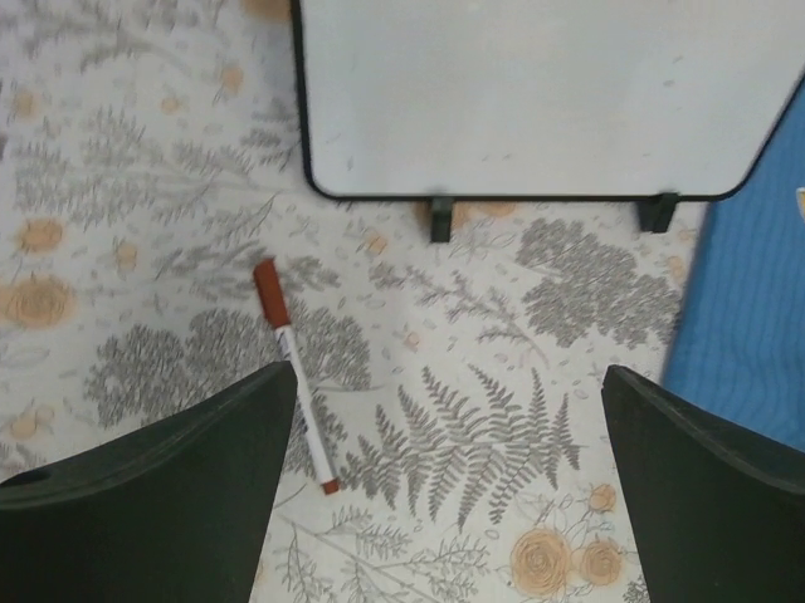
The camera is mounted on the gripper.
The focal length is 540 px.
**Question:** Quick check: fingertips to the whiteboard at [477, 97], along the approach axis, how far?
(1) 1.8 in
(2) 7.6 in
(3) 3.7 in
**Answer:** (2) 7.6 in

**Question:** Determine if the end effector, advanced 10 in along its pointing direction, would still be short of the brown cap at [266, 275].
(1) No
(2) Yes
**Answer:** (1) No

**Question:** How far apart sideways are the gripper tips and the whiteboard, and in what direction?
**Answer:** Right: 0.5 in.

